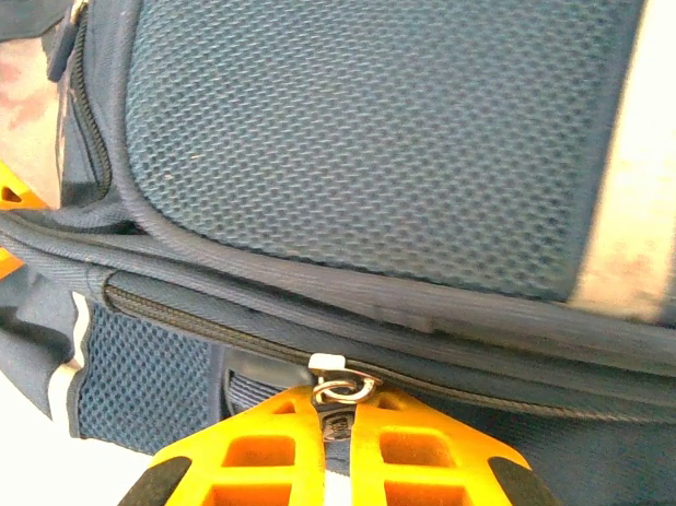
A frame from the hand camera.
### How far back from the lens is the spot at (x=184, y=214)? Use cm. Number only.
8.4

### How far back from the lens is the spot at (x=610, y=13)? Use cm. Number only.
6.8

### How far back from the lens is the spot at (x=430, y=324)? Use cm. Number only.
7.3

### How far back from the lens is the spot at (x=428, y=231)? Use cm. Number only.
7.1

### How far back from the lens is the spot at (x=330, y=234)? Use cm. Number only.
7.5

### How far back from the lens is the spot at (x=501, y=242)? Use cm. Number only.
6.8

### From the camera, how far is the spot at (x=663, y=425)? Use cm. Number only.
8.9

### How far would I have to move to get from the spot at (x=610, y=13) to the spot at (x=184, y=214) in a straight line? Use cm. Number only.
8.1

